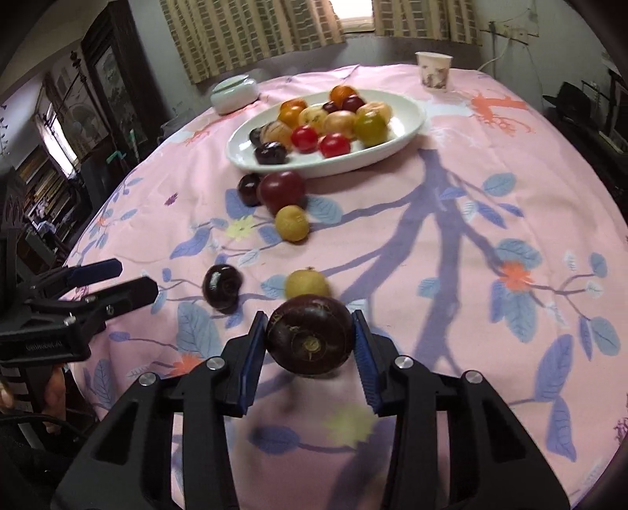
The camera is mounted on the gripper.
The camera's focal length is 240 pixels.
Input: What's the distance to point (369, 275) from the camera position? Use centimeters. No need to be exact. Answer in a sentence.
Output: The range from the camera to point (369, 275) is 15 centimeters.
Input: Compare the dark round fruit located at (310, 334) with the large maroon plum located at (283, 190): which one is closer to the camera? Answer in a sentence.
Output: From the camera's viewpoint, the closer of the dark round fruit located at (310, 334) and the large maroon plum located at (283, 190) is the dark round fruit.
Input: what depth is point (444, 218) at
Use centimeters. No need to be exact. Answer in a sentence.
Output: The distance from the camera to point (444, 218) is 17 centimeters.
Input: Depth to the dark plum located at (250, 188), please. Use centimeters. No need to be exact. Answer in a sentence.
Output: The depth at the dark plum located at (250, 188) is 22 centimeters.
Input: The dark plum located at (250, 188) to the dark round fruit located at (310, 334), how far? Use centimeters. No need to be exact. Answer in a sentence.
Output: The distance separating the dark plum located at (250, 188) and the dark round fruit located at (310, 334) is roughly 17 centimeters.
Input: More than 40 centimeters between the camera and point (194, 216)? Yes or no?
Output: no
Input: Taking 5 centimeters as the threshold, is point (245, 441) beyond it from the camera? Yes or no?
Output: yes
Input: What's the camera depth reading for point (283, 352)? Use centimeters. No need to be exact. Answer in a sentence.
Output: Looking through the camera, point (283, 352) is about 10 centimeters away.
